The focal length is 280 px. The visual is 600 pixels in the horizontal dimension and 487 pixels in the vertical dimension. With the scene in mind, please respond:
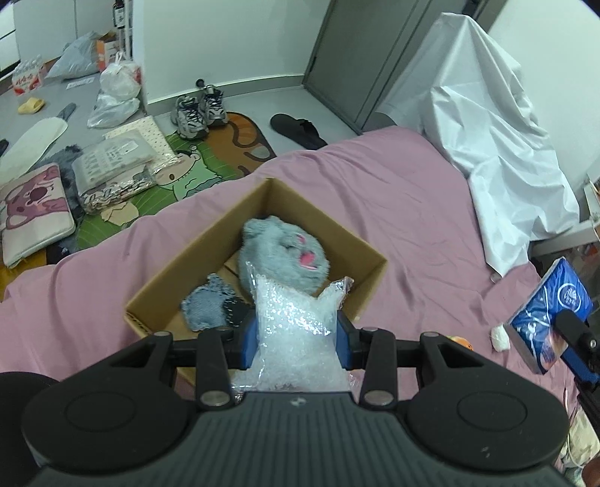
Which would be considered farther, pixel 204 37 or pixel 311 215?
pixel 204 37

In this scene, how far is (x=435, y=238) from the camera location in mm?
432

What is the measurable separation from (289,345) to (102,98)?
1.308 metres

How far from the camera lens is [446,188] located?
0.510 meters

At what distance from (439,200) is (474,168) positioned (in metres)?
0.181

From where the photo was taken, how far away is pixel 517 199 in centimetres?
55.2

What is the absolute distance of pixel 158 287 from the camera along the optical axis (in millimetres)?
216

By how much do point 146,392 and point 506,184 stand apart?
2.595 feet

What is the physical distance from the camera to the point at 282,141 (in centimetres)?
115.1

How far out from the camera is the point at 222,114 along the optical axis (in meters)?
1.057

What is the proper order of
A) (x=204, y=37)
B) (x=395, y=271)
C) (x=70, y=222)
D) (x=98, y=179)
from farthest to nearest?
1. (x=204, y=37)
2. (x=98, y=179)
3. (x=70, y=222)
4. (x=395, y=271)

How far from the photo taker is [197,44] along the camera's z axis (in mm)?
900

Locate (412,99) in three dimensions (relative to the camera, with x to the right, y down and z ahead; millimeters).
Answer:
(329, -430, 665)

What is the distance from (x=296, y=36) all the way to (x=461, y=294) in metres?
1.420

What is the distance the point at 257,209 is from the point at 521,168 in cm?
71.0

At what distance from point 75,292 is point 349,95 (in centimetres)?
143.5

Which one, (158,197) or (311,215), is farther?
(158,197)

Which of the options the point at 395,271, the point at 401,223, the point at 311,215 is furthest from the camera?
the point at 401,223

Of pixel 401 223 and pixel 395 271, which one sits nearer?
pixel 395 271

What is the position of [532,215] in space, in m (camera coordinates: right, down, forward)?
(0.607, -0.089, 0.526)

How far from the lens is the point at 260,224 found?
0.952 feet

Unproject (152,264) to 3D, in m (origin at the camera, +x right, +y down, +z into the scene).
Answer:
(-0.166, 0.016, 0.291)

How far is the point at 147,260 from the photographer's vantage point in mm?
291
